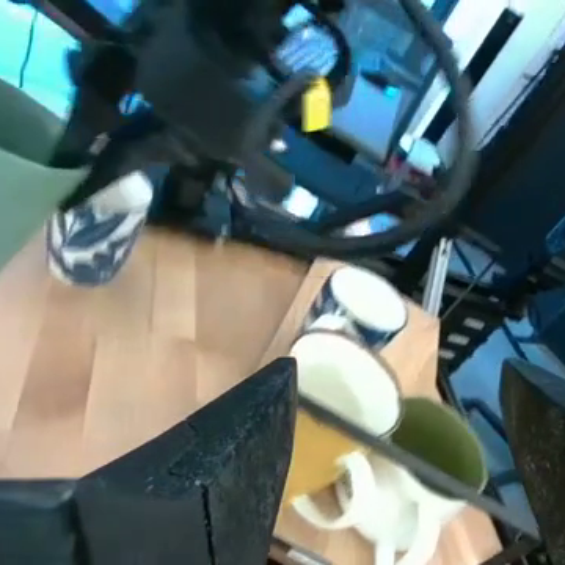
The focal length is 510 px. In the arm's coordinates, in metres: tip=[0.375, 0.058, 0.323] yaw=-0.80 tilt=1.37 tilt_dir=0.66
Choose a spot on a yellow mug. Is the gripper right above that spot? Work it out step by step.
Yellow mug: pixel (347, 379)
Spot straight below the gripper: below the image
Error right in the image: about 0.076 m
Error up in the image: about 0.194 m
Image right, in the arm's axes = (cos(yaw), sin(yaw)) = (cos(-0.80), sin(-0.80)) = (0.697, -0.717)
Image up, in the arm's axes = (-sin(yaw), cos(yaw)) = (0.717, 0.697)
Move = error right * image right + error up * image up = 0.076 * (0.697, -0.717) + 0.194 * (0.717, 0.697) = (0.192, 0.081) m
Goal = tip + move = (0.375, 0.058) + (0.192, 0.081) = (0.567, 0.139) m
Distance to move = sqrt(0.192^2 + 0.081^2) = 0.208 m
Lined up (within 0.02 m)? 0.208 >= 0.02, so no
